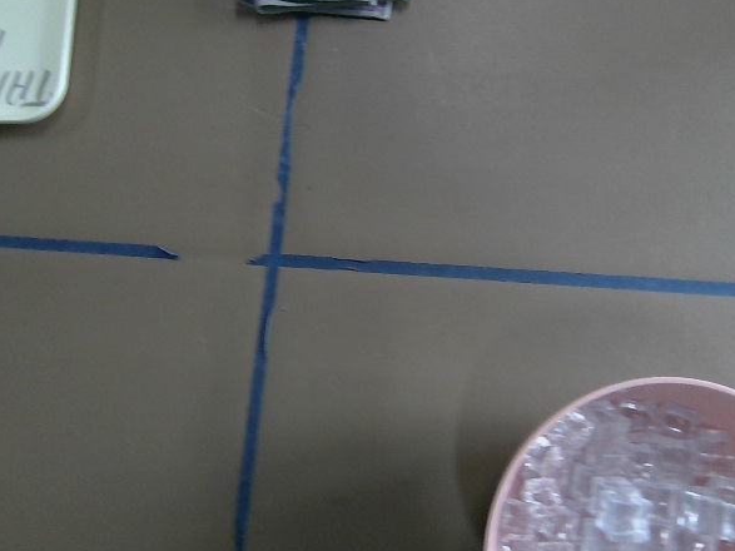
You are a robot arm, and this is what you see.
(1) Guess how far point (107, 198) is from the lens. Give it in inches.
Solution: 17.7
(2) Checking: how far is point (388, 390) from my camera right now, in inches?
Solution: 16.5
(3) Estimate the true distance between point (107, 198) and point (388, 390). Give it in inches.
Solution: 10.2
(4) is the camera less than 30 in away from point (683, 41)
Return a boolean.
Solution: True
